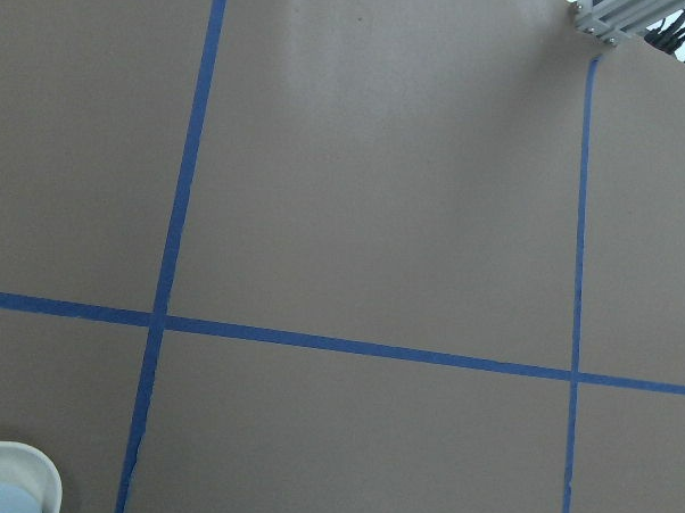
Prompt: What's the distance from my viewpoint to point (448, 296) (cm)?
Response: 47.4 cm

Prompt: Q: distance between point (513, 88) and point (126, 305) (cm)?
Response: 41.3 cm

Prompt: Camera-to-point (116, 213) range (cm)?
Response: 36.8 cm

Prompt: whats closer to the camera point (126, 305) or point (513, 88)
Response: Point (126, 305)

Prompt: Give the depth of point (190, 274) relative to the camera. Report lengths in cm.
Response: 38.4 cm

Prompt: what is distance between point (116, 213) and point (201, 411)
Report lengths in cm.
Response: 15.2 cm

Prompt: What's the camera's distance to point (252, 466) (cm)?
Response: 38.8 cm

